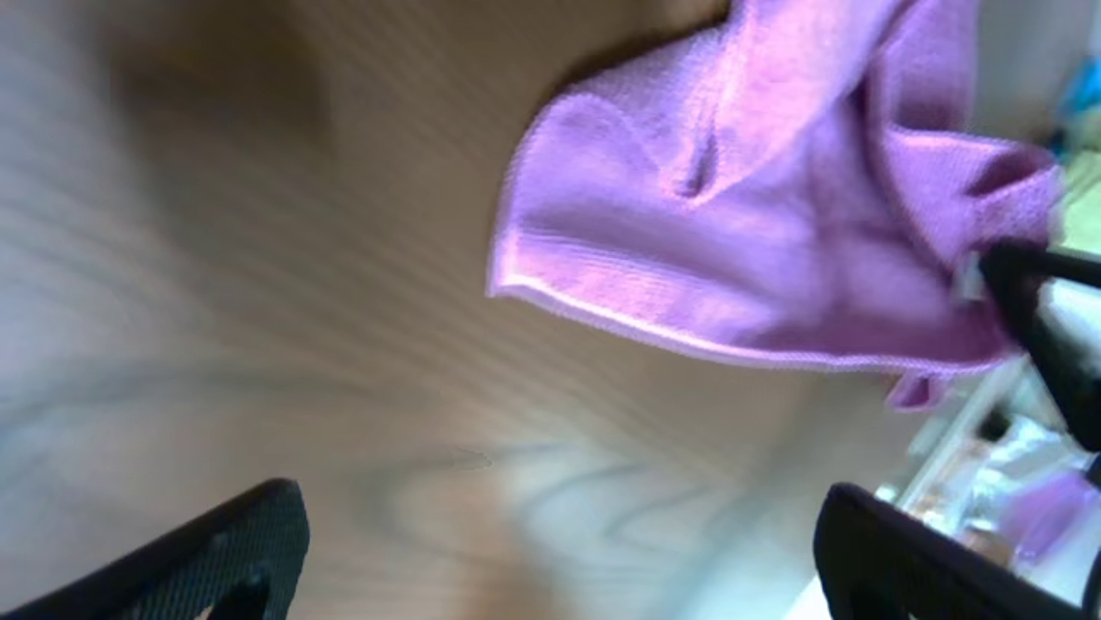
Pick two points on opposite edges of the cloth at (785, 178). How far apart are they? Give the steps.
True size ≈ 20.3 cm
Opposite edges: (512, 163), (1057, 193)
Apparent size = √((1057 - 512)² + (193 - 163)²) = 546 px
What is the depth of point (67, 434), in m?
0.141
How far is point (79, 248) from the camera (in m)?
0.125
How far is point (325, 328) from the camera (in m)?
0.172
